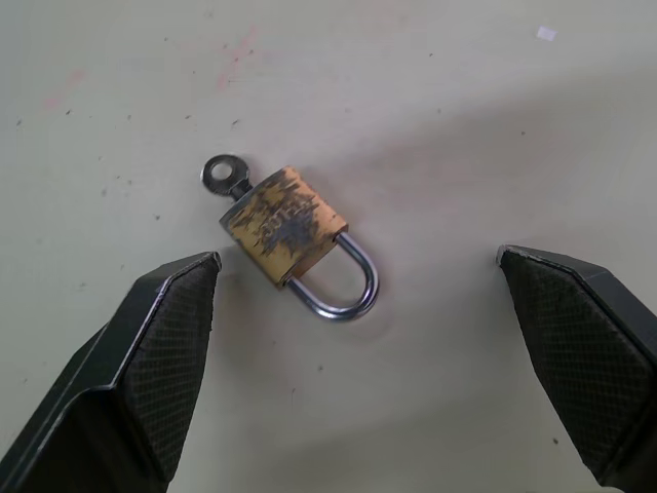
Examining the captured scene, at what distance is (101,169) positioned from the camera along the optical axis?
0.117m

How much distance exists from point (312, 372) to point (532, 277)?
0.054m

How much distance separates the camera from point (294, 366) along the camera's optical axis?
0.320ft

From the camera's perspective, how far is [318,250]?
0.322 feet

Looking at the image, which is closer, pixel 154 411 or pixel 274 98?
pixel 154 411

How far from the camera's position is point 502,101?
0.377ft

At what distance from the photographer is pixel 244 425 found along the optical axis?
93 mm

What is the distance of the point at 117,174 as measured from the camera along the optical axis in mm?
116

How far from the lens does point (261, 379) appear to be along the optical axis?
97 mm

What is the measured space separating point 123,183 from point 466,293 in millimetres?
98

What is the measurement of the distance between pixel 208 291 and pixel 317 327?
2.8 centimetres

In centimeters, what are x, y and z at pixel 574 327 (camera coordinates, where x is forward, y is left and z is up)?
(7.2, -4.5, -1.4)

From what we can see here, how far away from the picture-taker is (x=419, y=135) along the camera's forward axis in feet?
0.373

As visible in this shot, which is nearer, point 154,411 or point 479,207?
point 154,411

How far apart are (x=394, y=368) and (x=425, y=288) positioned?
2.1 cm

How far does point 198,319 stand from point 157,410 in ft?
0.070

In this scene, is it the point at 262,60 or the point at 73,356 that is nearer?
the point at 73,356

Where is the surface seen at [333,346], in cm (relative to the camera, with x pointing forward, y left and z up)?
(9.8, -0.2, -2.4)

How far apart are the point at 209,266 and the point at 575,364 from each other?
78 millimetres

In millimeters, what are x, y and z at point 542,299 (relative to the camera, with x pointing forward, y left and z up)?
(81, -44, -11)

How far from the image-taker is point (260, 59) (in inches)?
4.89
